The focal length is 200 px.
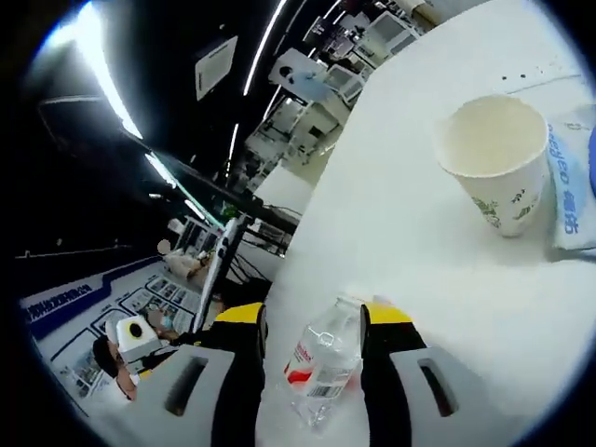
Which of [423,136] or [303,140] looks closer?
[423,136]

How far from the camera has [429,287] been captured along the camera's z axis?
13.3cm

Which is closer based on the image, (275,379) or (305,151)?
(275,379)

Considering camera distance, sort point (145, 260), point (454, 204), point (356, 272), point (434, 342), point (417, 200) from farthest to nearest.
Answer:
1. point (145, 260)
2. point (356, 272)
3. point (417, 200)
4. point (454, 204)
5. point (434, 342)

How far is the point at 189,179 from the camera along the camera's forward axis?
468 millimetres

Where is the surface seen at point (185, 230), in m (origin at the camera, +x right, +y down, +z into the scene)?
(-2.903, 0.329, 3.961)

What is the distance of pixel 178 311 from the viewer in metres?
2.454

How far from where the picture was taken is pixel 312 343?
0.467ft

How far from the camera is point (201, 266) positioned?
189.1 centimetres

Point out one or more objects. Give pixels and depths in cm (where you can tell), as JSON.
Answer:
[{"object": "empty cup", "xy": [494, 158]}, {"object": "bottle", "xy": [321, 368], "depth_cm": 12.3}]

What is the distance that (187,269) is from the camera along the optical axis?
1.792m

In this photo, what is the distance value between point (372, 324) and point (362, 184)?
264mm

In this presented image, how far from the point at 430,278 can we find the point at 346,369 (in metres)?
0.104

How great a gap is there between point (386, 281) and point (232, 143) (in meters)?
5.472

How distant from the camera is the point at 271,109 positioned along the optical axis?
4769 mm

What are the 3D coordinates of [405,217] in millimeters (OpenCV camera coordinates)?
(106, 1, 199)

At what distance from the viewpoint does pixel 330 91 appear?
2768 millimetres

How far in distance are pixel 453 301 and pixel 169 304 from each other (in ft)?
12.214
